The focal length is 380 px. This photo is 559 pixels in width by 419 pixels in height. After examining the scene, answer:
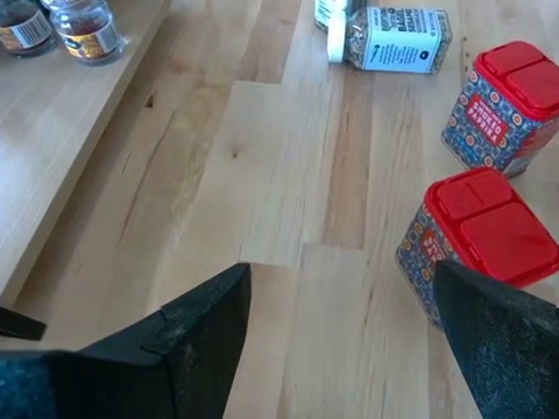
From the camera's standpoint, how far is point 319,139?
1.059ft

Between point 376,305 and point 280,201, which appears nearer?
point 376,305

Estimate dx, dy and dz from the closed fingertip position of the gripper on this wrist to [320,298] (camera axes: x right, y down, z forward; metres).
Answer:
(0.011, 0.040, 0.145)

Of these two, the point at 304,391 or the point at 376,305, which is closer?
the point at 304,391

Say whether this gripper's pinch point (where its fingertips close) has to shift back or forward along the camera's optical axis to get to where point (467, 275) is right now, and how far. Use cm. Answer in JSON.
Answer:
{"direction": "back", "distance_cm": 1.8}

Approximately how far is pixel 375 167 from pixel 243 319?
0.235 meters

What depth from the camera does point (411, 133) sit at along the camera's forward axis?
322 mm

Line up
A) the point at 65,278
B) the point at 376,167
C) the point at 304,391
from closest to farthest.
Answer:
the point at 304,391 → the point at 65,278 → the point at 376,167

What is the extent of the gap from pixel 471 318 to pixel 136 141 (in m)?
0.309

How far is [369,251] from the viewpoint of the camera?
26.8 centimetres

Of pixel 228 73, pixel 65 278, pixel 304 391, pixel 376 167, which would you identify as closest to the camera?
pixel 304 391

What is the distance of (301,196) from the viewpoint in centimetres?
29.5

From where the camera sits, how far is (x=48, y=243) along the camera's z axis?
0.928 feet

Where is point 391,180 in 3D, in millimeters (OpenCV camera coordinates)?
(90, -23, 298)

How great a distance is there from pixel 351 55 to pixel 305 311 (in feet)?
0.802

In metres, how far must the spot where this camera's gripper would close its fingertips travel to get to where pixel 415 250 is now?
0.141

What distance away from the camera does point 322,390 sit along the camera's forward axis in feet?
0.737

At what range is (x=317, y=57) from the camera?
377 mm

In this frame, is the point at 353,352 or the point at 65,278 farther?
the point at 65,278

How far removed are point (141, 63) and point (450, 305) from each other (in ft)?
1.245

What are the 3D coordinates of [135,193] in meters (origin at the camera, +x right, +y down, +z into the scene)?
(-0.112, -0.012, 0.303)

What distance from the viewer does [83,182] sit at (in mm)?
310

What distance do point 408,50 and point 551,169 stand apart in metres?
0.160

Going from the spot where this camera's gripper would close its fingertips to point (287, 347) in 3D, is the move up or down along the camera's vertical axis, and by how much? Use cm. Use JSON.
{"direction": "down", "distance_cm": 6.7}

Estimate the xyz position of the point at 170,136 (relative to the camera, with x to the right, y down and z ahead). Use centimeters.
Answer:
(-9.3, -6.3, 33.1)

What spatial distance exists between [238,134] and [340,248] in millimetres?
136

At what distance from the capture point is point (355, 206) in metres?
0.288
